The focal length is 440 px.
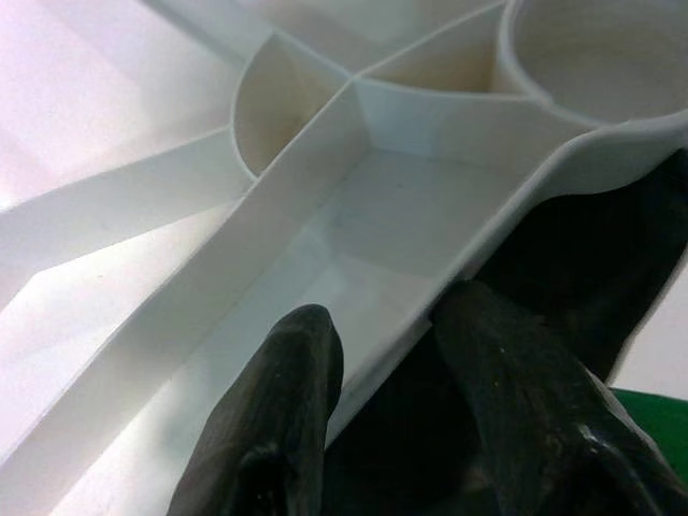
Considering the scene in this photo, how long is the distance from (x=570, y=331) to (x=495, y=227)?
35 millimetres

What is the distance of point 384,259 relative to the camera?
131 mm

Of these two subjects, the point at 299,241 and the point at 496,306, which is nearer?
the point at 496,306

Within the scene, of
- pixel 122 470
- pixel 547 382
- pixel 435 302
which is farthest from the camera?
pixel 122 470

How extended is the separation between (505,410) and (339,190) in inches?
3.95

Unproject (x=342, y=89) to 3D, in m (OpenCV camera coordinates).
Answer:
(-0.002, -0.053, 0.137)

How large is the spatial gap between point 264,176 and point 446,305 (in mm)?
71

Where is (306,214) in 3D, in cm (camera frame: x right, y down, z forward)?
(-1.4, -1.5, 14.7)

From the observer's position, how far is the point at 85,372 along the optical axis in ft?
0.394

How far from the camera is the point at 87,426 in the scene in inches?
4.93

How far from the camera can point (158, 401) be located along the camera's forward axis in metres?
0.134

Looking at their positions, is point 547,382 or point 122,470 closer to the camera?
point 547,382

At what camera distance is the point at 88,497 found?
0.127 m

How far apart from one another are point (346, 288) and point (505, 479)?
7.5 centimetres

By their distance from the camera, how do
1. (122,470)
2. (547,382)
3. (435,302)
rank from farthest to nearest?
(122,470) → (435,302) → (547,382)

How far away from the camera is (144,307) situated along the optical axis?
124mm

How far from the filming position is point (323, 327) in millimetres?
83

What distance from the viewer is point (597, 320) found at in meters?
0.103

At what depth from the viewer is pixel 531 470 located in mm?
60

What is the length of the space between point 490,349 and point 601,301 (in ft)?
0.157

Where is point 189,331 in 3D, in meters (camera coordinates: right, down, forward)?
(-0.049, 0.023, 0.135)
